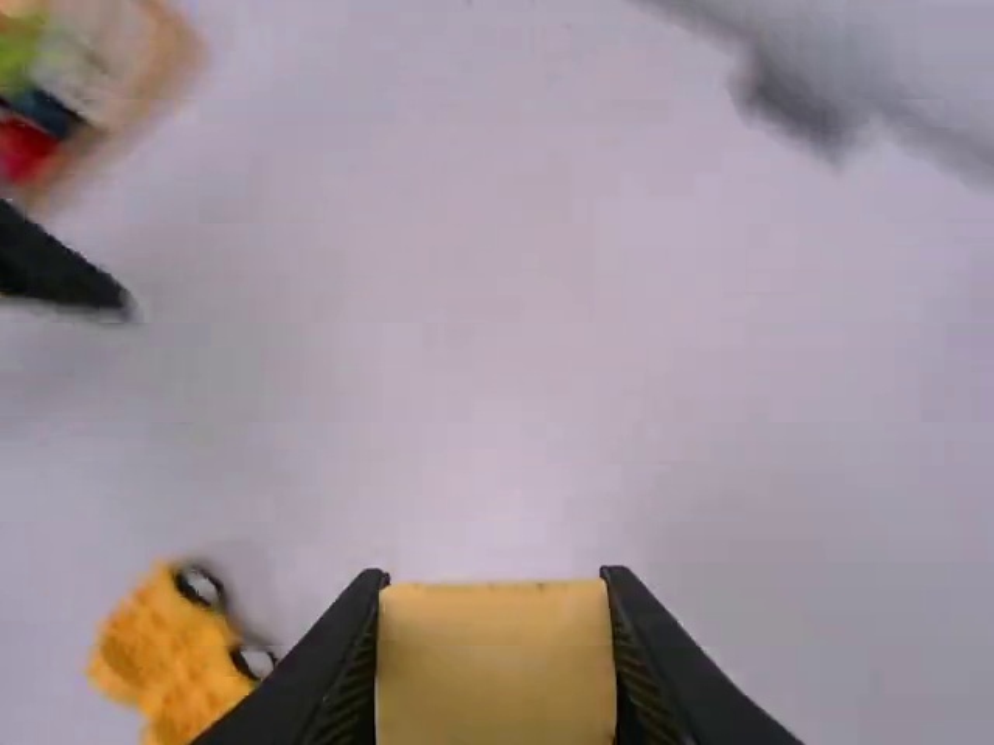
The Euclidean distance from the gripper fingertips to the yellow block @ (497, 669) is 0.6 inches.
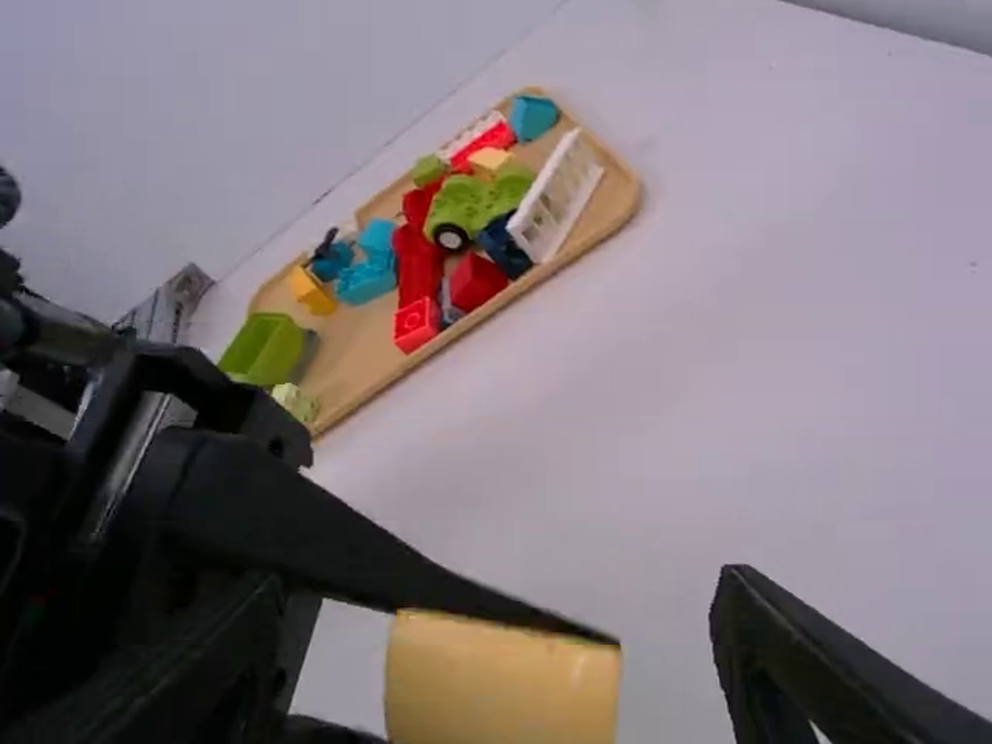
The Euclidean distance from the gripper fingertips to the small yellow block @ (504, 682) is 0.5 inches.
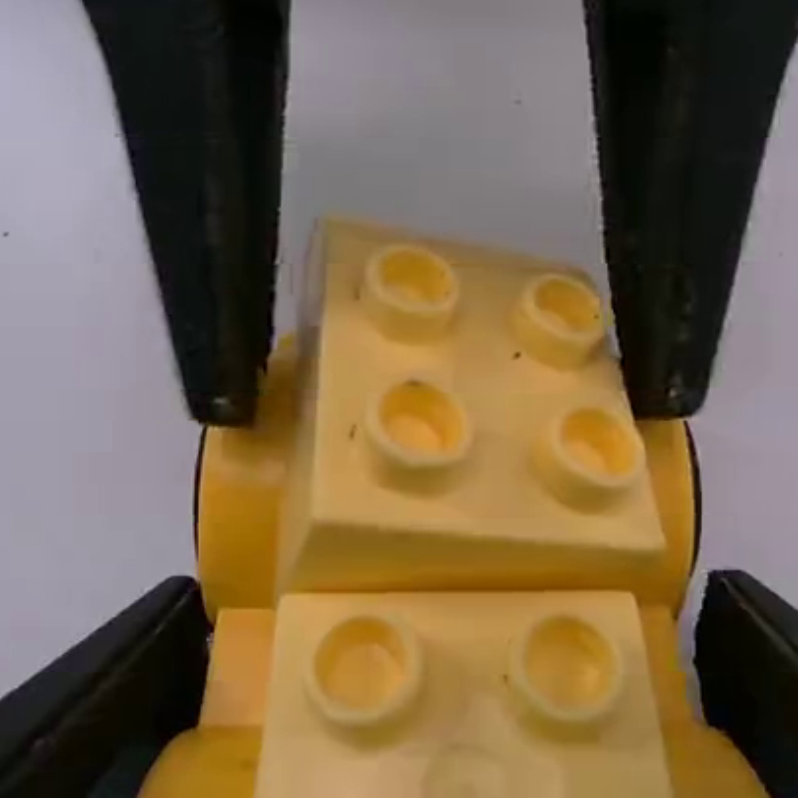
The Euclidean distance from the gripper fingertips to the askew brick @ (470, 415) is 1.5 inches.
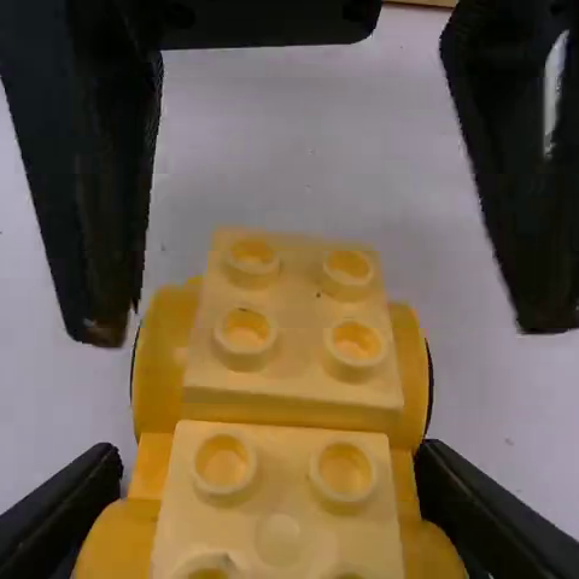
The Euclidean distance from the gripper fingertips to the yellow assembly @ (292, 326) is 1.4 inches.
